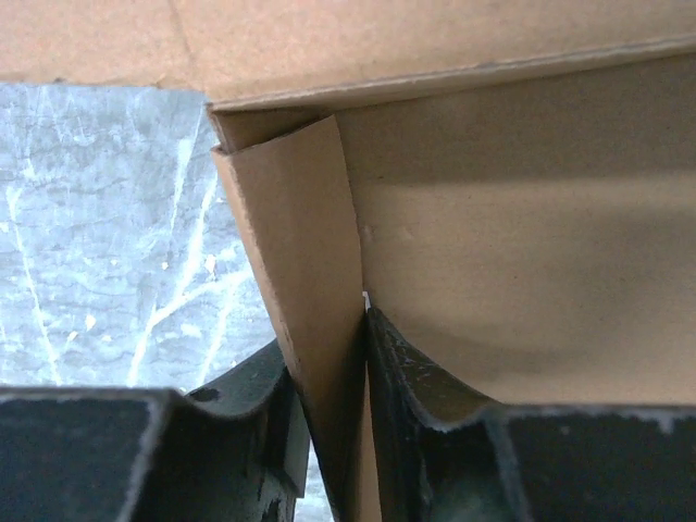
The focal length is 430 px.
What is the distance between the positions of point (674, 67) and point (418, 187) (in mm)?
74

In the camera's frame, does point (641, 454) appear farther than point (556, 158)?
No

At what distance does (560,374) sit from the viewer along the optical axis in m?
0.158

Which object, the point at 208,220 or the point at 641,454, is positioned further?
the point at 208,220

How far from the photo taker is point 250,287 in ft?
0.548

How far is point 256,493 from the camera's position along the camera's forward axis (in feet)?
0.213

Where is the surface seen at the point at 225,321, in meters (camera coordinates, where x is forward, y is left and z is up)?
(0.174, 0.049, -0.023)

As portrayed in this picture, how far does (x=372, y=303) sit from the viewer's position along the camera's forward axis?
0.506 feet

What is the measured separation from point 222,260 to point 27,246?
0.088 metres

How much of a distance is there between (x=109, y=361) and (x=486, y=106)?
0.186 meters

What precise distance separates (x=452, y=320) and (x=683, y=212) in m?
0.079

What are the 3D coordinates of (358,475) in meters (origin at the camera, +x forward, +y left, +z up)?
(0.130, -0.004, -0.065)

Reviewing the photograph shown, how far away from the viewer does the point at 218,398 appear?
73mm

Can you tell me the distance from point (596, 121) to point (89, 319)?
207 millimetres

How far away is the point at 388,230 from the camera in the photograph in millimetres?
143

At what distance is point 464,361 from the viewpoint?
0.161 m

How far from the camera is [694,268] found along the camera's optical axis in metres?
0.135

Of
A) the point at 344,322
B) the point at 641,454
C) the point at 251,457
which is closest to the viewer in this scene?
the point at 641,454

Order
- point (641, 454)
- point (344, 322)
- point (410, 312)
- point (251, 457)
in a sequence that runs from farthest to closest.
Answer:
point (410, 312) → point (344, 322) → point (251, 457) → point (641, 454)

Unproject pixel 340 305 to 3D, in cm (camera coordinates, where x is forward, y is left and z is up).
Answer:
(12.2, 0.2, -1.2)

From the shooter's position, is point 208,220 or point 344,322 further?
point 208,220

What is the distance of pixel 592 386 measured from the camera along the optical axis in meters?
0.159

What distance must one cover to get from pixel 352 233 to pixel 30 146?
0.133 meters
